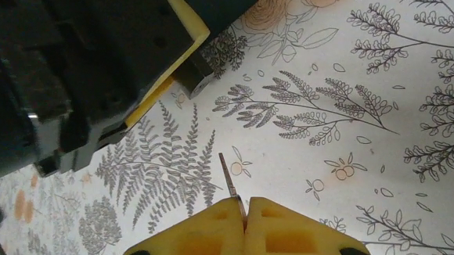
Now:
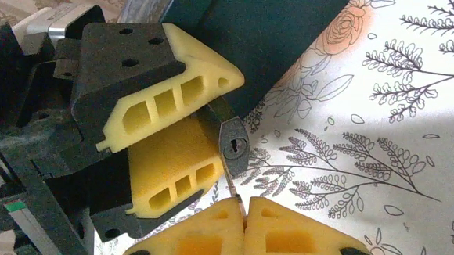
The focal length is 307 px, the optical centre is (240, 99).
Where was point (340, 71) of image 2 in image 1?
[326, 24]
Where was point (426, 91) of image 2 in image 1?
[399, 51]
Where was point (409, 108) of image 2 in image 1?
[384, 63]
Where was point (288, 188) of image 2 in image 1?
[272, 121]
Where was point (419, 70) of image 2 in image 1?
[396, 33]
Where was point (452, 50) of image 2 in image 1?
[424, 21]
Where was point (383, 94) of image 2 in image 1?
[363, 49]
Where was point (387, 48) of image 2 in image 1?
[371, 9]
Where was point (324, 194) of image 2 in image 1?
[306, 127]
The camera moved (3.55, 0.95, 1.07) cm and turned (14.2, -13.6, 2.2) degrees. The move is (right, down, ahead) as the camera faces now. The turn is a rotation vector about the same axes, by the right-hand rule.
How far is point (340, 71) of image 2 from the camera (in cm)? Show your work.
In image 1: (326, 24)
Lens distortion: small
Without the rotation = (326, 24) rotated by (-14.2, 13.6, -2.2) degrees = (406, 93)
Disparity in x = 406 - 340 = 66 px
Pixels from centre = 406 - 240 = 166 px
Depth = (focal length * move right - pixels from centre * move ahead) / disparity = (307 * 3.55 - 166 * 1.07) / 66 = (1089.85 - 177.62) / 66 = 912.23 / 66 = 13.8 cm
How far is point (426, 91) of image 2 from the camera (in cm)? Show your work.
In image 1: (399, 51)
Lens distortion: small
Without the rotation = (399, 51) rotated by (-14.2, 13.6, -2.2) degrees = (503, 118)
Disparity in x = 503 - 426 = 77 px
Pixels from centre = 503 - 240 = 263 px
Depth = (focal length * move right - pixels from centre * move ahead) / disparity = (307 * 3.55 - 263 * 1.07) / 77 = (1089.85 - 281.41) / 77 = 808.44 / 77 = 10.5 cm
